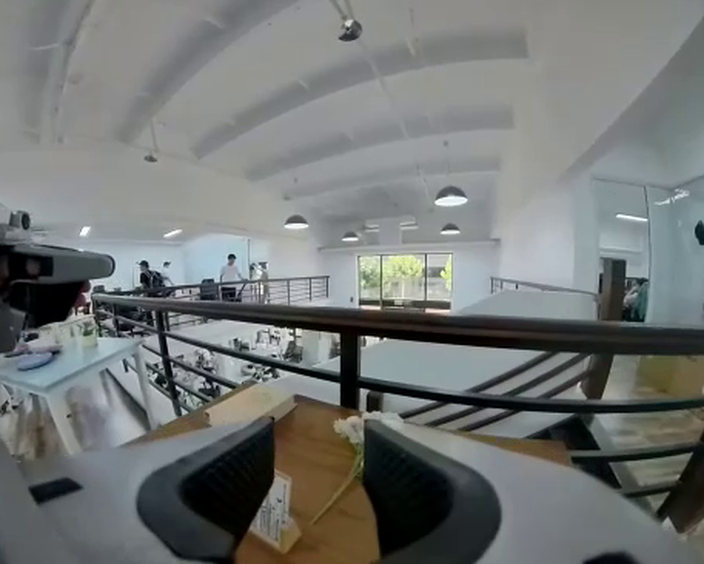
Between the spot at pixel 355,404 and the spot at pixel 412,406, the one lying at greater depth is the spot at pixel 412,406.
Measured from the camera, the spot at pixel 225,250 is 5.26 m away.
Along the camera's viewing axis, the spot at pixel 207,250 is 5.19 m out.
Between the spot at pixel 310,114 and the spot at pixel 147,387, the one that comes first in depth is the spot at pixel 147,387.
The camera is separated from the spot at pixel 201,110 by 2.68 m.
